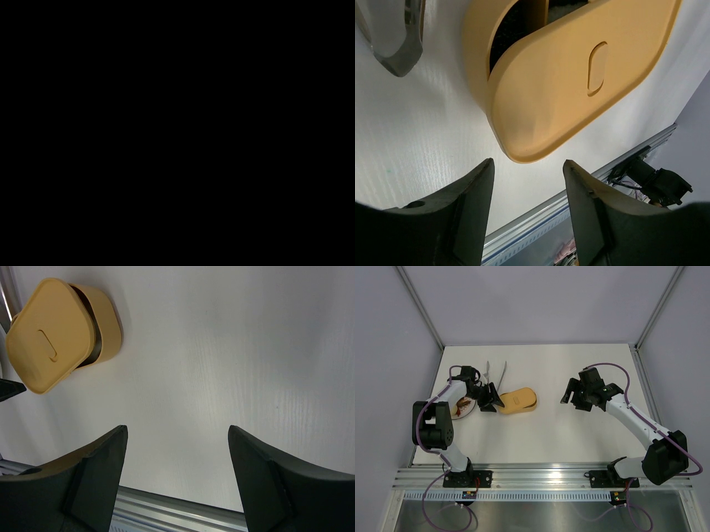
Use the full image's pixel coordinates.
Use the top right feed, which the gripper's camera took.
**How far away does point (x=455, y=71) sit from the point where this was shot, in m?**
0.150 meters

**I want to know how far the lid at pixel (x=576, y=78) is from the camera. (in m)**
0.157 meters

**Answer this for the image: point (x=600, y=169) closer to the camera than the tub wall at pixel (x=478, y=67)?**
no

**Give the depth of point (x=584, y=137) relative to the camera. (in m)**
0.345 meters

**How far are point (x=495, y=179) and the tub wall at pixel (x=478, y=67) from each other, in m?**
0.165 meters

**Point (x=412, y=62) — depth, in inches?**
4.3 inches

